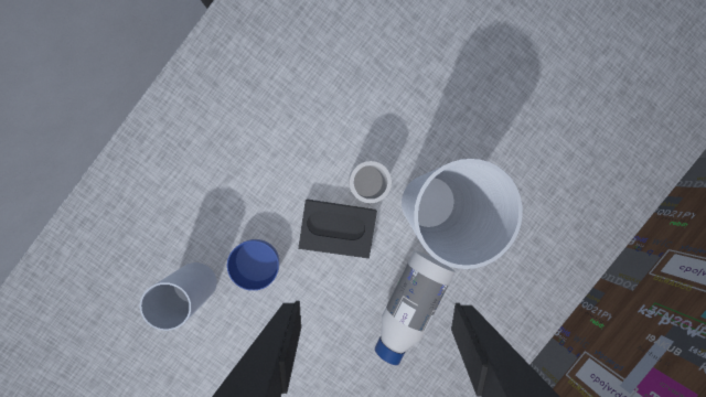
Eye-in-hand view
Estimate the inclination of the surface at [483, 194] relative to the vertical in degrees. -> 7
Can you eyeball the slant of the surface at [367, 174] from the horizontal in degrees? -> 0
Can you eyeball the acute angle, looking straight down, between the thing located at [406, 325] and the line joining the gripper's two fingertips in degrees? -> 65
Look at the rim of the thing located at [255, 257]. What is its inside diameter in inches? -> 2.0
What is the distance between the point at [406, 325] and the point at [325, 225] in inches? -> 5.0
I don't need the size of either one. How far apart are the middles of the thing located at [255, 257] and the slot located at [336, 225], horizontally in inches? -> 3.7
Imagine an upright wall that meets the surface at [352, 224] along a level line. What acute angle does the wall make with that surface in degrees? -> 90
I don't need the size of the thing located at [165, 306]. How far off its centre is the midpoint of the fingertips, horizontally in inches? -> 6.9
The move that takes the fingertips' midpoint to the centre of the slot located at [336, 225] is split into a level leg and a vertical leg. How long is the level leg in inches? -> 0.6
